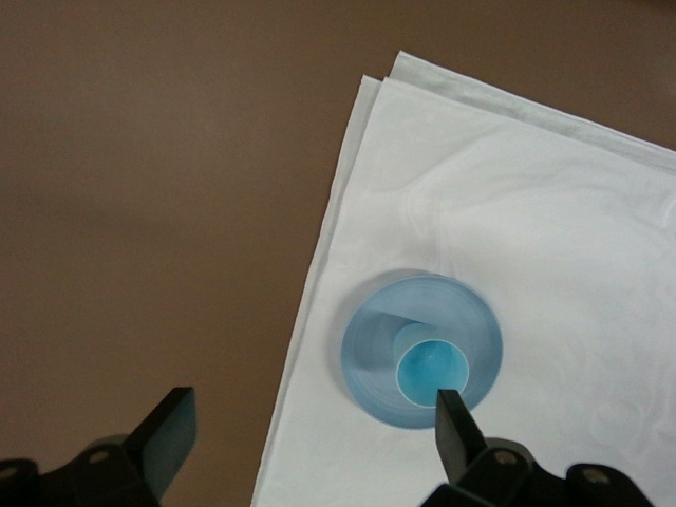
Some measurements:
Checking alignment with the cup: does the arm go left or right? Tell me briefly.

Right!

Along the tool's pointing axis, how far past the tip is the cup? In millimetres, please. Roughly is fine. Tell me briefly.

About 299 millimeters along the axis.

